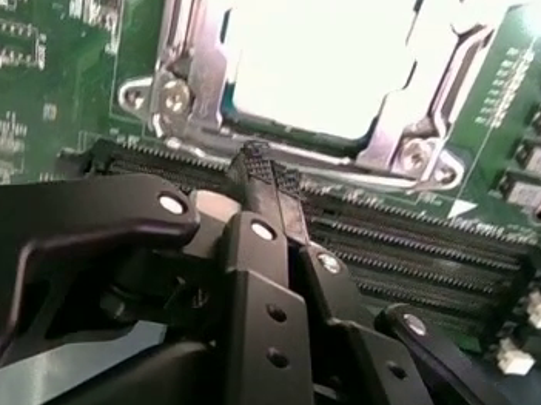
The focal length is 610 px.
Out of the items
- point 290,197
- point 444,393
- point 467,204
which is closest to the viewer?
point 444,393

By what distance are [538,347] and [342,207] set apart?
7.4 cm

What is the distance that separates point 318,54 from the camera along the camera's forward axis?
162 millimetres

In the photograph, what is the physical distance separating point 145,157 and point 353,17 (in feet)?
0.24

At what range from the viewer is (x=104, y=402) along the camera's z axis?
0.229 ft

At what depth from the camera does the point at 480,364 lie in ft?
0.70

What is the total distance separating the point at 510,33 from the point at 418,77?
0.03 meters

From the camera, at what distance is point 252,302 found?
9.1 centimetres

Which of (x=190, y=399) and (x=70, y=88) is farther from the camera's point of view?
(x=70, y=88)

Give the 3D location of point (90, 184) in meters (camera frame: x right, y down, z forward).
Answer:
(-0.031, -0.003, 0.104)

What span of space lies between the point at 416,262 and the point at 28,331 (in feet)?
0.45

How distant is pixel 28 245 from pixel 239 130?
10.0cm

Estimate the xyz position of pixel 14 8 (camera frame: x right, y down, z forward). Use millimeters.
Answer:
(-71, -54, 167)

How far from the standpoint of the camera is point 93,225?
94mm

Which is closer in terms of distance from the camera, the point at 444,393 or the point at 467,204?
the point at 444,393

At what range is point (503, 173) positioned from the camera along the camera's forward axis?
18.4cm

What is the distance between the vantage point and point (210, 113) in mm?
173

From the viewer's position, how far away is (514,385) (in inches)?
8.32

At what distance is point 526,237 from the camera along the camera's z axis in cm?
19.4

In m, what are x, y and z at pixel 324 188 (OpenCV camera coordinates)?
(0.016, -0.004, 0.189)

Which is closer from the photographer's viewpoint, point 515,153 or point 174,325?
point 174,325

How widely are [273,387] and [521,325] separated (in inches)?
5.59

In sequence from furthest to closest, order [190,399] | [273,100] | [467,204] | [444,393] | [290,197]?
[467,204], [273,100], [290,197], [444,393], [190,399]
